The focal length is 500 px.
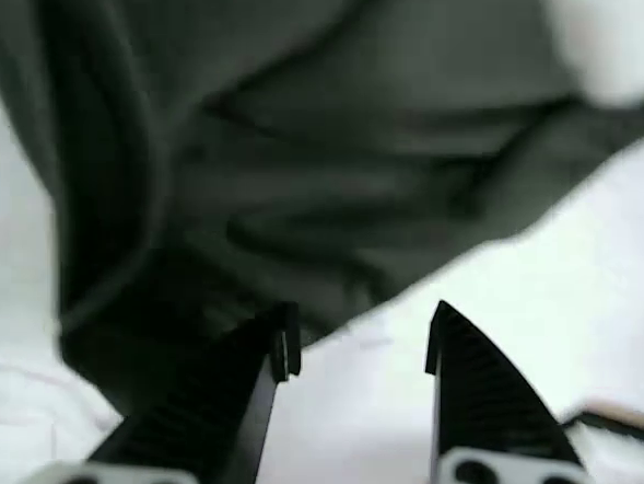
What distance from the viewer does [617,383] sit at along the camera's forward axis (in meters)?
0.206

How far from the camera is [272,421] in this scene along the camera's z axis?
19.7cm

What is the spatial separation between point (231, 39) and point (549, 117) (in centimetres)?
8.6

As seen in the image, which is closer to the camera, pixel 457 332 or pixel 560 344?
pixel 457 332

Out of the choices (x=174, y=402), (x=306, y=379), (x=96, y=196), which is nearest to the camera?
(x=174, y=402)

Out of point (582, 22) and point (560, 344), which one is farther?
point (560, 344)

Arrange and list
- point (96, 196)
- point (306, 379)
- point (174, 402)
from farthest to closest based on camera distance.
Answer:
1. point (306, 379)
2. point (96, 196)
3. point (174, 402)

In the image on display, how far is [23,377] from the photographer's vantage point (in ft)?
0.556

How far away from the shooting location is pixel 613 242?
0.165m

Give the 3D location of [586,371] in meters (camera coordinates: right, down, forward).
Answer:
(0.104, 0.051, 0.199)

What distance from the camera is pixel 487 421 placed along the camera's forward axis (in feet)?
0.284

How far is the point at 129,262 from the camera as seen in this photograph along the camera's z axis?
5.63 inches

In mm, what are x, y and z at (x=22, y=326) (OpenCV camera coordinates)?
(-96, 27, 158)

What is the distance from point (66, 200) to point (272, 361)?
71 mm

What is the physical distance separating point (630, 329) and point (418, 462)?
103mm

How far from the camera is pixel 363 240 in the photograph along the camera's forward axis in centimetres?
15.0

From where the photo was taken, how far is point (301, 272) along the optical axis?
154mm

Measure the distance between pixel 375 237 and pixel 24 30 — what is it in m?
0.102

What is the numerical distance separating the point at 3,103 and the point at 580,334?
0.649ft

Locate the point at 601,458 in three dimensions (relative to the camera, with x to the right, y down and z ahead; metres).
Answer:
(0.111, 0.085, 0.199)

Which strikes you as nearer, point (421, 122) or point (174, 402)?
point (174, 402)

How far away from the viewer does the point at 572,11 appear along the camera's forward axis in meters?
0.122

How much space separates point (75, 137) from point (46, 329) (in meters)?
0.070
